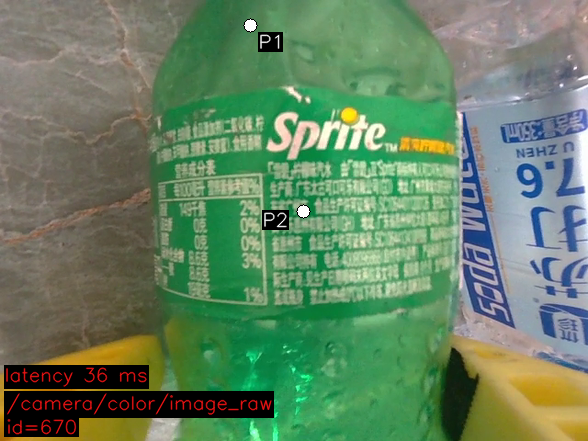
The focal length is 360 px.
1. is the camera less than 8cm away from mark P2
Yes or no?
yes
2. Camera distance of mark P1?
6.3cm
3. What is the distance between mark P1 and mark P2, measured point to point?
3.4cm
